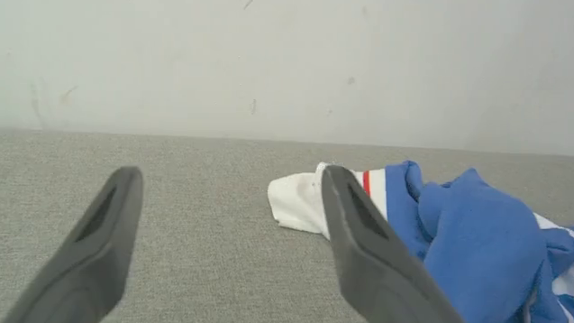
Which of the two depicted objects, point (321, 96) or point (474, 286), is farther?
point (321, 96)

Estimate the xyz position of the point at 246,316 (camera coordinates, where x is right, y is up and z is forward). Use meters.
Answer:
(-0.023, -0.086, 0.248)

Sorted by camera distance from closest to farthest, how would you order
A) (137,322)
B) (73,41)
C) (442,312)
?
(442,312) < (137,322) < (73,41)

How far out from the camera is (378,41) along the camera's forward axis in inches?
22.45

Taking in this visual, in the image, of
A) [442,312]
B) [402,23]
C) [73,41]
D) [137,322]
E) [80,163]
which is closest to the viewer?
[442,312]

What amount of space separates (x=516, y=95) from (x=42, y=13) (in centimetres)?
64.0

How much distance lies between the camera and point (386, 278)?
7.7 centimetres

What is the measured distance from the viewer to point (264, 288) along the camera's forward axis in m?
0.268

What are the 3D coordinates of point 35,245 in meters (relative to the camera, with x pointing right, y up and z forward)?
(-0.155, -0.052, 0.262)

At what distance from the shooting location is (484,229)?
0.250 metres

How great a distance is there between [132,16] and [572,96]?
64.3 cm

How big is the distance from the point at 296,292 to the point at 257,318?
0.033 meters

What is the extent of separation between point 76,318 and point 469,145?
701 millimetres

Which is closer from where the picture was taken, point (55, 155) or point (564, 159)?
point (55, 155)

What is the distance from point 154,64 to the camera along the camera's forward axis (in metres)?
0.514

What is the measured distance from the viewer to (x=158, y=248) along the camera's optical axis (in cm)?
28.0

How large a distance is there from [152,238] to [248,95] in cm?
31.2

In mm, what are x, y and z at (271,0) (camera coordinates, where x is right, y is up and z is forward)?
(-18, 187, 509)

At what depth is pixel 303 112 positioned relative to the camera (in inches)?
23.55

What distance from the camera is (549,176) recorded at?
504mm

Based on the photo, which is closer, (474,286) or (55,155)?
(474,286)

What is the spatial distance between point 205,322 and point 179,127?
1.194ft

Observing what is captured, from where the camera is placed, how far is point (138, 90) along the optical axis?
526mm
